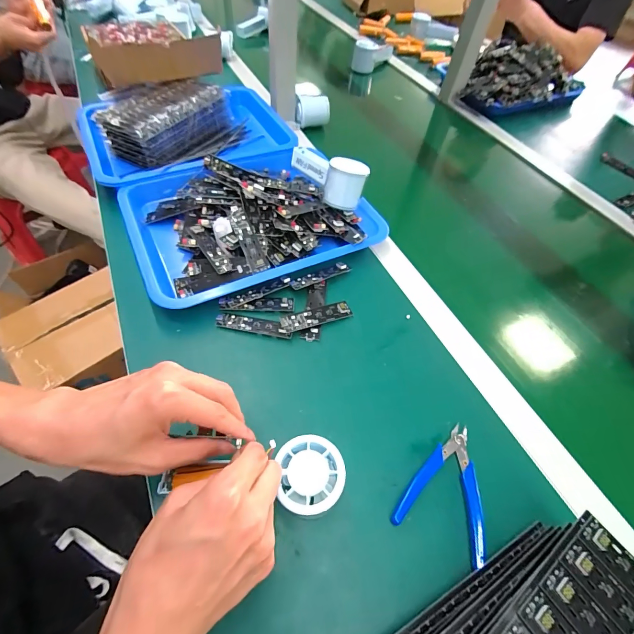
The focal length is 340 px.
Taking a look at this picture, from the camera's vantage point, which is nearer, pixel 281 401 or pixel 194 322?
pixel 281 401

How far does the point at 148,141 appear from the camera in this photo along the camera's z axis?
0.503 meters

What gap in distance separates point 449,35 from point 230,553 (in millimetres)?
1448

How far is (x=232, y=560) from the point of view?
0.656 ft

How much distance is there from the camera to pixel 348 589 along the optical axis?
0.269m

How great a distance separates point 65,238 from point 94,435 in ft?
5.707

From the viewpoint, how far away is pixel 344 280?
459 mm

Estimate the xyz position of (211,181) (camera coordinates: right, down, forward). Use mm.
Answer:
(-155, -199, 495)

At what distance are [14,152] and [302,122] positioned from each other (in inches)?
32.16

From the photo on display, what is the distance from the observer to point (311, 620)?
256 mm

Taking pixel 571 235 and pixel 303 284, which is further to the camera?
pixel 571 235

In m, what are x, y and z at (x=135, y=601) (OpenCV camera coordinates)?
(-0.100, 0.156, 0.184)

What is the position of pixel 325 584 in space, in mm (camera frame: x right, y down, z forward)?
(7, 215, 269)

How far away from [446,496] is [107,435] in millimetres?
289

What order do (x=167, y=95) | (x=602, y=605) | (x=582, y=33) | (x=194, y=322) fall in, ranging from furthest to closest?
(x=582, y=33)
(x=167, y=95)
(x=194, y=322)
(x=602, y=605)

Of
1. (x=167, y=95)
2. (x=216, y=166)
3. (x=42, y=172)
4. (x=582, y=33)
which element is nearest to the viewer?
(x=216, y=166)

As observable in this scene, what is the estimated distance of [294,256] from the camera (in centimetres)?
44.5

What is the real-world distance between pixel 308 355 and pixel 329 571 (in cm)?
20.3

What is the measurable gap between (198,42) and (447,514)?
0.756 meters

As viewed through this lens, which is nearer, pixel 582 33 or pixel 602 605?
pixel 602 605

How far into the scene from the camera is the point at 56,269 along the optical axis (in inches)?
43.03

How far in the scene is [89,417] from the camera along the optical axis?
0.219 meters

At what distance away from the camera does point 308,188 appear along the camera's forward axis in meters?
0.511
